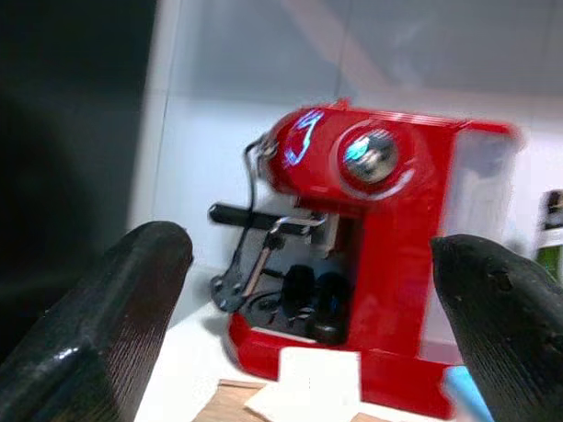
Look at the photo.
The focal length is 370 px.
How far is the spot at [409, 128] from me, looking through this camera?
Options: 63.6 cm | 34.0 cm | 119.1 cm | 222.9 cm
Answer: 34.0 cm
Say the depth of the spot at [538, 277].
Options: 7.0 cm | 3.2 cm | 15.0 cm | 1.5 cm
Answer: 7.0 cm
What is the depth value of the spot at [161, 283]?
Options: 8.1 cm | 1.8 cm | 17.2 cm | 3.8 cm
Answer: 8.1 cm
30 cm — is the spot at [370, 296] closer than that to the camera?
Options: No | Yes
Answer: No
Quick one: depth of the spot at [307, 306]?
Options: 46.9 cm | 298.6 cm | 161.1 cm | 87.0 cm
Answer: 46.9 cm
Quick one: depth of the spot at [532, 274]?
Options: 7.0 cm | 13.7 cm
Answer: 7.0 cm
